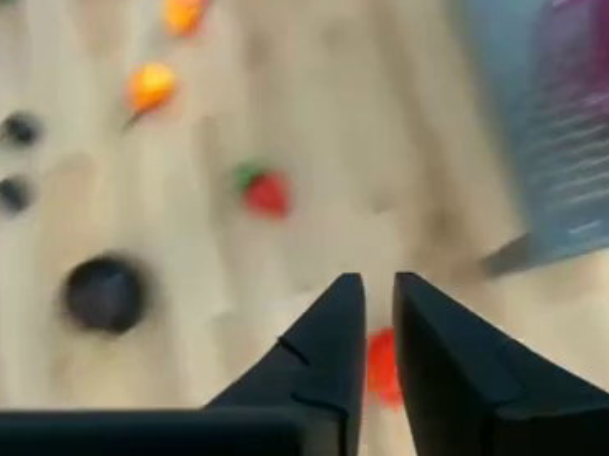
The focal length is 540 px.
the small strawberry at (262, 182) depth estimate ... 15.6 inches
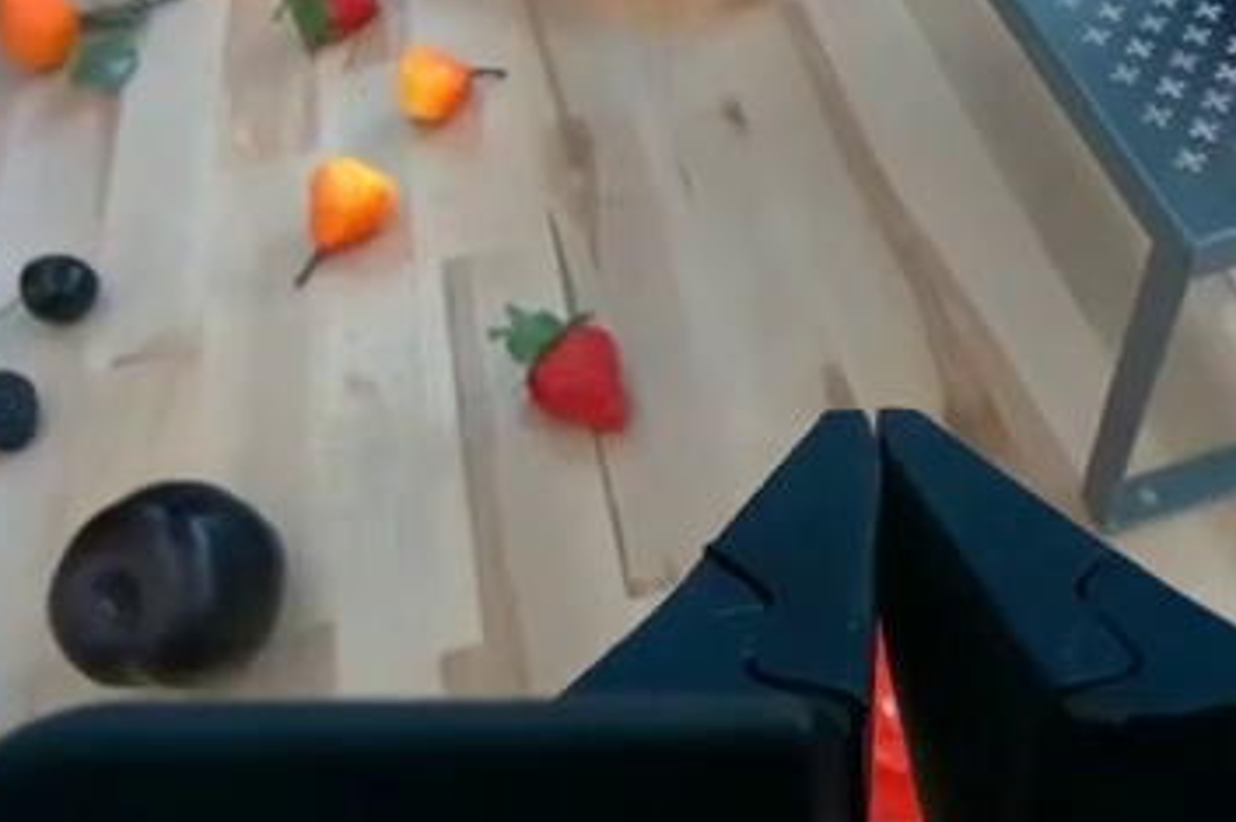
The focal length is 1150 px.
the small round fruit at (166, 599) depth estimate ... 11.9 inches
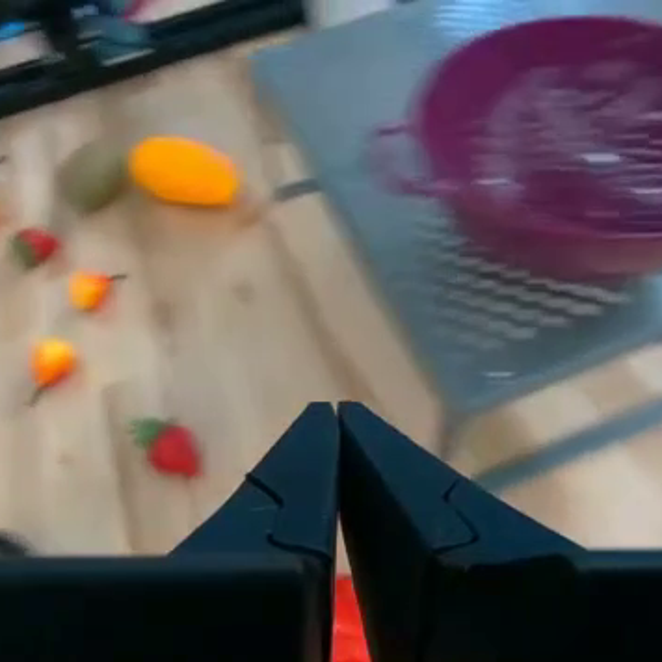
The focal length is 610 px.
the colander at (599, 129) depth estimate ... 11.9 inches
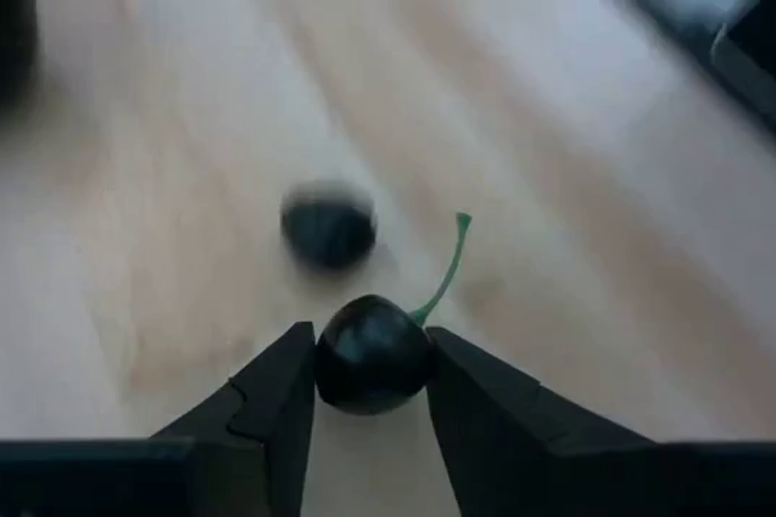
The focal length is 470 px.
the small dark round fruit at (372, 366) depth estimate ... 3.6 inches
